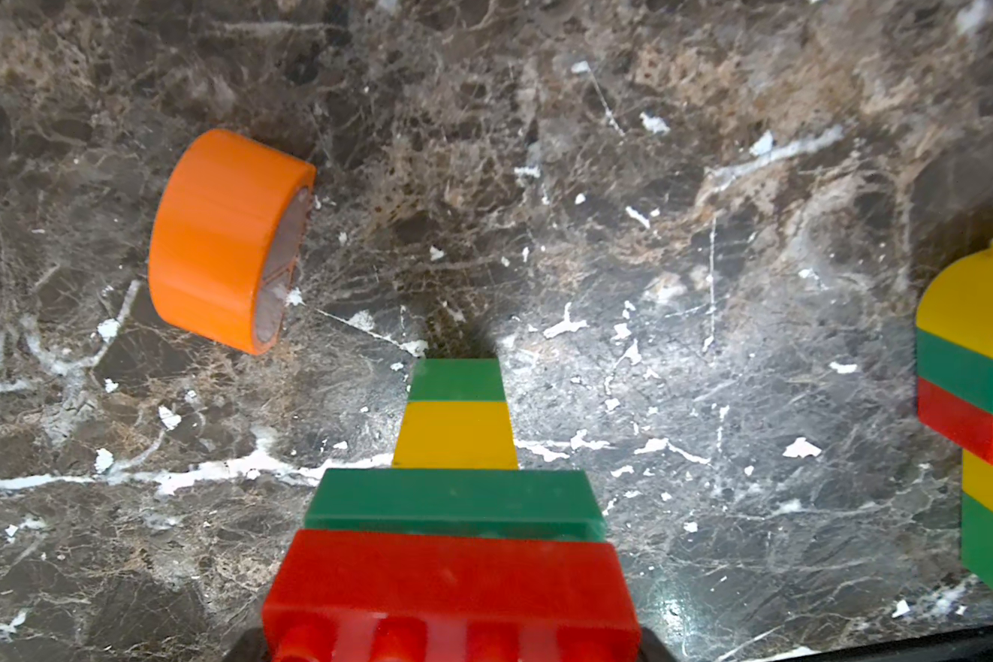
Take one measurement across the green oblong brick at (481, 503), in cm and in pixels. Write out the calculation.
Real size: about 6.2 cm
Opposite edges: (312, 500), (597, 506)
Size in the image = sqrt((597 - 312)^2 + (506 - 500)^2) = 285 px
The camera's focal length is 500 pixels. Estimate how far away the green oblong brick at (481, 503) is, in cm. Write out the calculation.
Depth = focal length * real size / size in the image = 500 * 6.2 / 285 = 10.9 cm
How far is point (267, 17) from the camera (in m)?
0.154
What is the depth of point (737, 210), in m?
0.170
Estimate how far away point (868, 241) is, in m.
0.172
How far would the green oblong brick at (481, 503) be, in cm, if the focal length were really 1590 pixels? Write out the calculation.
Depth = focal length * real size / size in the image = 1590 * 6.2 / 285 = 34.6 cm
